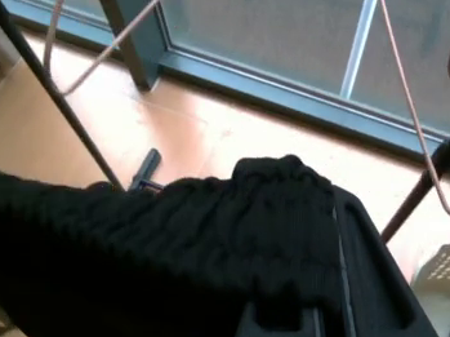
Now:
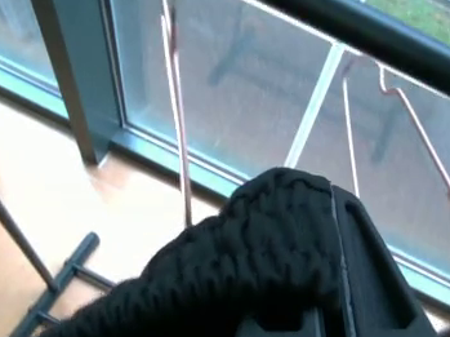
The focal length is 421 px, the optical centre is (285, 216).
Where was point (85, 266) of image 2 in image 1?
[152, 180]
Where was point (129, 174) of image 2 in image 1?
[180, 94]
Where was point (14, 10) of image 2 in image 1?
out of view
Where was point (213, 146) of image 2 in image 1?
[255, 52]
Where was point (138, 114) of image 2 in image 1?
[181, 36]
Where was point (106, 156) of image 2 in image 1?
[157, 80]
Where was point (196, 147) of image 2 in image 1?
[241, 60]
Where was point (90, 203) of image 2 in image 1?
[149, 124]
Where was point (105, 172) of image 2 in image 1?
[157, 95]
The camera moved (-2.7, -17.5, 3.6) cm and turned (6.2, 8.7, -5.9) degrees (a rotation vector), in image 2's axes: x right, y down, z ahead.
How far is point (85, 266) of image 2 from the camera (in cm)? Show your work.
In image 1: (152, 180)
Lens distortion: small
With the camera's turn undone = (152, 180) rotated by (-6.2, -8.7, 5.9) degrees = (81, 207)
Disparity in y = 207 - 266 = -59 px
Pixels from centre = 207 - 216 = -9 px
Depth = (focal length * move down - pixels from centre * move ahead) / disparity = (421 * (-17.5) - (-9) * 3.6) / (-59) = (-7367.5 - (-32.4)) / (-59) = -7335.1 / (-59) = 124.3 cm
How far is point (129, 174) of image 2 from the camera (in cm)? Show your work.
In image 1: (180, 94)
Lens distortion: small
With the camera's turn undone = (180, 94) rotated by (-6.2, -8.7, 5.9) degrees = (124, 124)
Disparity in y = 124 - 174 = -50 px
Pixels from centre = 124 - 216 = -92 px
Depth = (focal length * move down - pixels from centre * move ahead) / disparity = (421 * (-17.5) - (-92) * 3.6) / (-50) = (-7367.5 - (-331.2)) / (-50) = -7036.3 / (-50) = 140.7 cm
